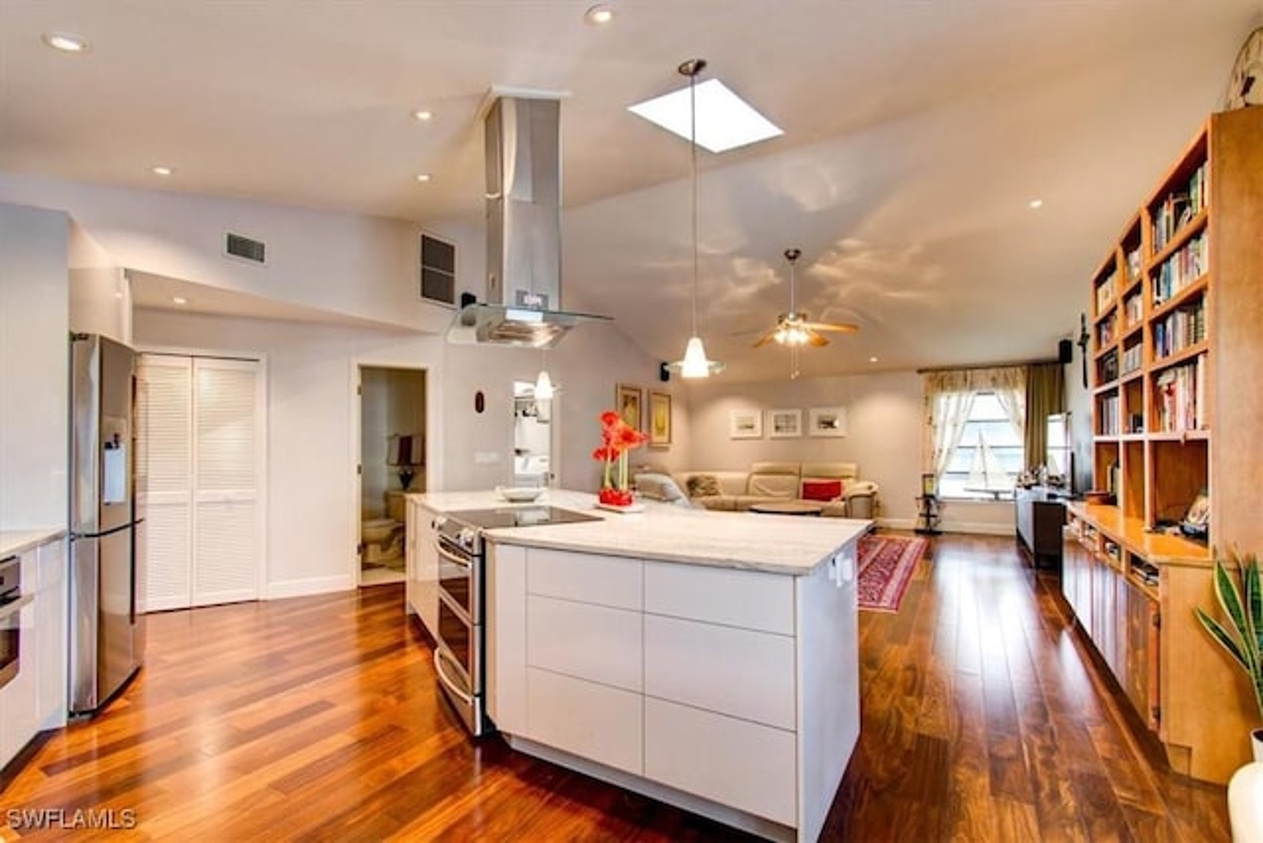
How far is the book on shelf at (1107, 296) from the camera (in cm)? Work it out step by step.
Edge pixels: (1115, 273), (1097, 315)
True size ≈ 30.1 cm
Size in the image = √((1115 - 1097)² + (315 - 273)²) = 46 px
Focal length ≈ 620 px
Distance = focal length · true size / size in the image = 620 · 30.1 / 46 = 405.7 cm
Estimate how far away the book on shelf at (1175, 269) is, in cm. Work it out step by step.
Edge pixels: (1205, 233), (1155, 303)
True size ≈ 37.3 cm
Size in the image = √((1205 - 1155)² + (303 - 233)²) = 86 px
Distance = focal length · true size / size in the image = 620 · 37.3 / 86 = 268.9 cm
